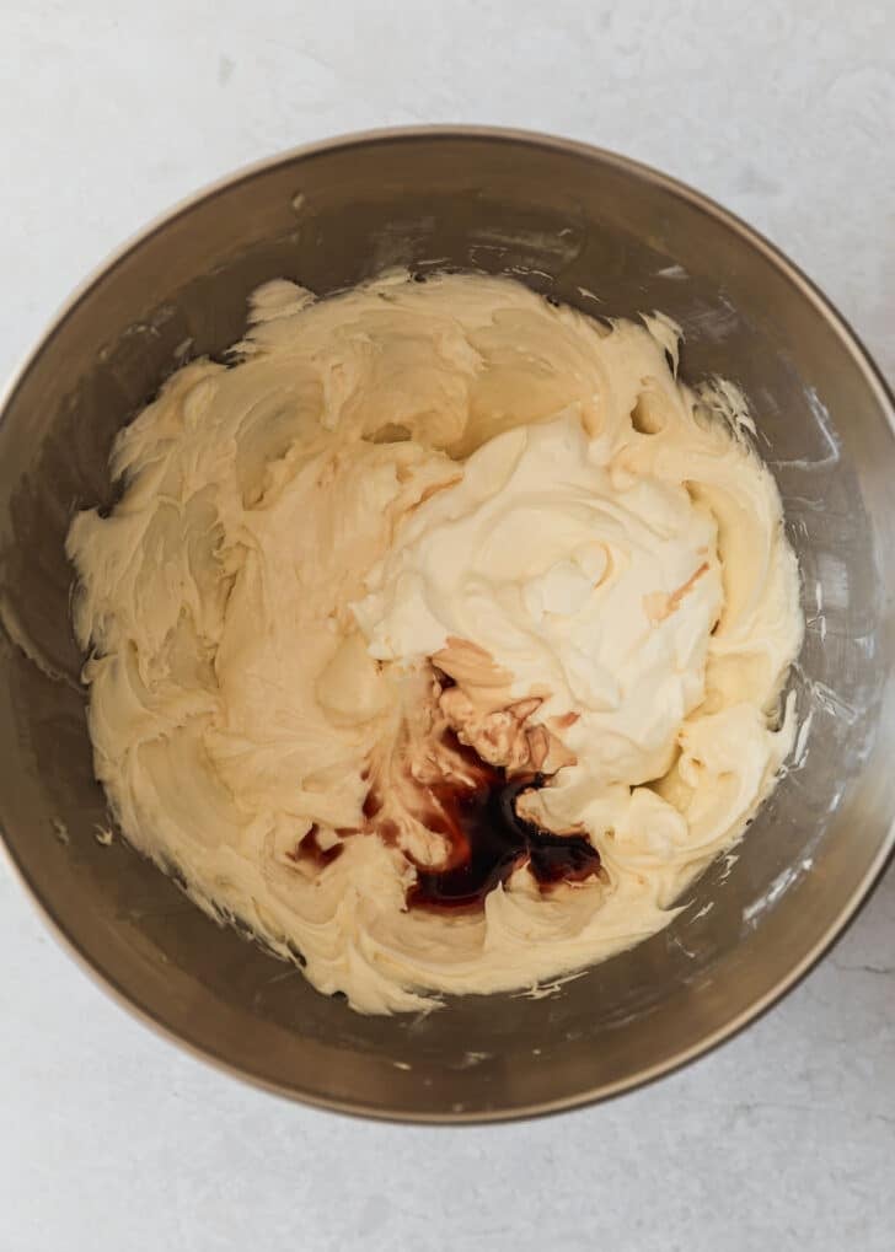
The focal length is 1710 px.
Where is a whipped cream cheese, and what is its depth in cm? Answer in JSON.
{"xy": [434, 635], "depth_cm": 44.2}
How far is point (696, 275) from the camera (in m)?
0.376
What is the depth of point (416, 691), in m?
0.445
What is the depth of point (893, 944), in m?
0.426
